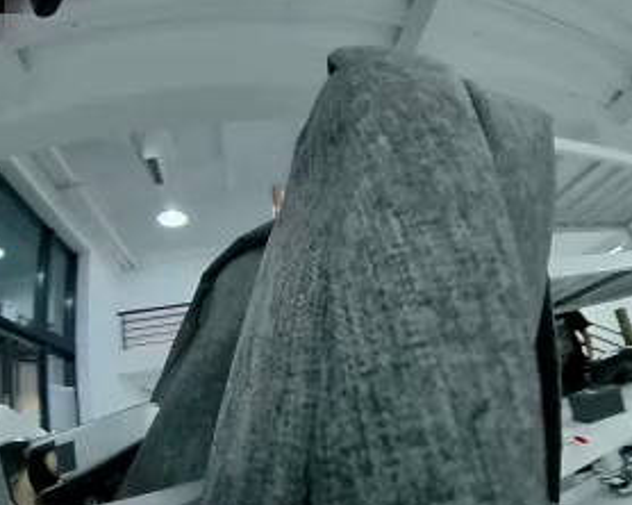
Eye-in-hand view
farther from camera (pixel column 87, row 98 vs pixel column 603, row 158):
pixel column 87, row 98
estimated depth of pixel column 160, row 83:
1.48 m
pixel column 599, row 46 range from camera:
1.40 m
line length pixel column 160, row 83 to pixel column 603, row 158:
1.80 m
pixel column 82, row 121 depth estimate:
1.40 m
